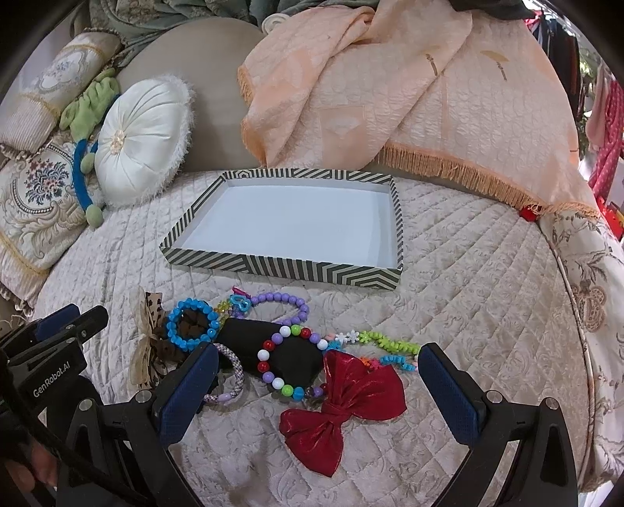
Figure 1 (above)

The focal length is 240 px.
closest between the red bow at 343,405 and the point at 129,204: the red bow at 343,405
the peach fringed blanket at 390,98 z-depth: 0.327 meters
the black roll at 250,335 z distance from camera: 0.201 meters
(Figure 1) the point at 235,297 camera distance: 0.250 meters
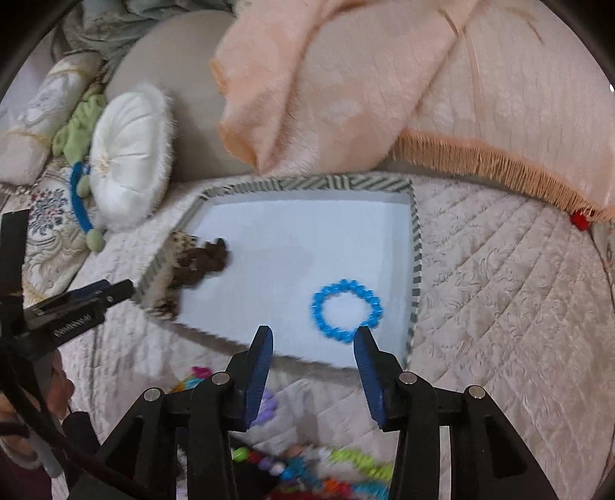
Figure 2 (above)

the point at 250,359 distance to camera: 0.089 meters
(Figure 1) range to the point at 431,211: 0.363 meters
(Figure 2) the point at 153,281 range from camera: 0.281 meters
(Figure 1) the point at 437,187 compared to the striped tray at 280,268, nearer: the striped tray at 280,268
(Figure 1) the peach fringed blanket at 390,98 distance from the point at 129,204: 0.646 meters
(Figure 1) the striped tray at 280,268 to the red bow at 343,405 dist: 0.163 meters
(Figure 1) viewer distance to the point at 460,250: 0.303 meters
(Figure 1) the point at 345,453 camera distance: 0.155 meters
